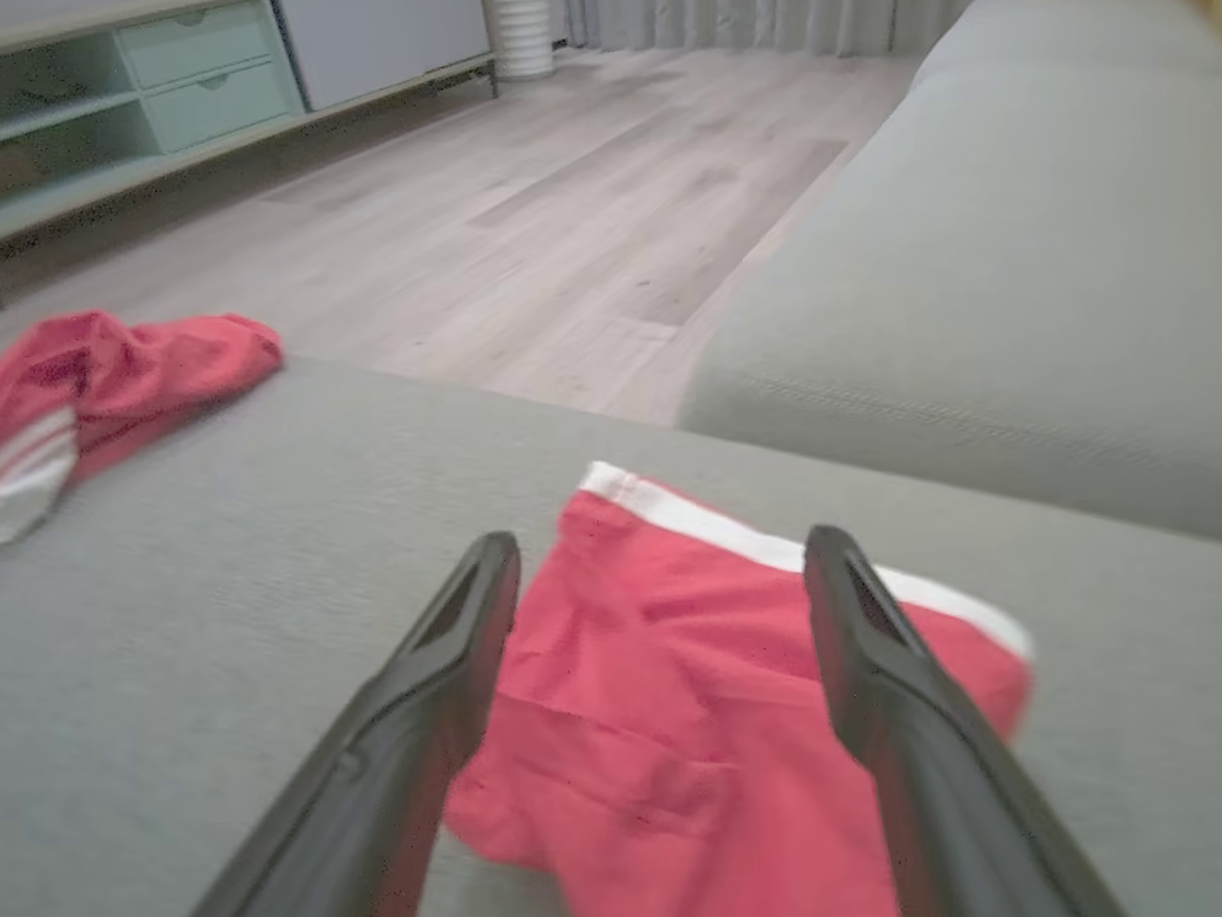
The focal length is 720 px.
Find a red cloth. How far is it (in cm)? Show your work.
Pixel: (130, 375)
Edge pixels: (32, 327), (106, 465)
Size in the image = sqrt((106 - 32)**2 + (465 - 327)**2) = 157 px
True size ~ 8.8 cm
Depth = focal length * true size / size in the image = 720 * 8.8 / 157 = 40.4 cm
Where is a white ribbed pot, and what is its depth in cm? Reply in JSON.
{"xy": [523, 12], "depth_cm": 290.3}
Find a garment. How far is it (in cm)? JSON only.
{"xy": [658, 782], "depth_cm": 17.7}
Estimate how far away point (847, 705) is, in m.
0.09
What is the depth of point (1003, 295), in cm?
53.5
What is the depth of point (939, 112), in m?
0.95
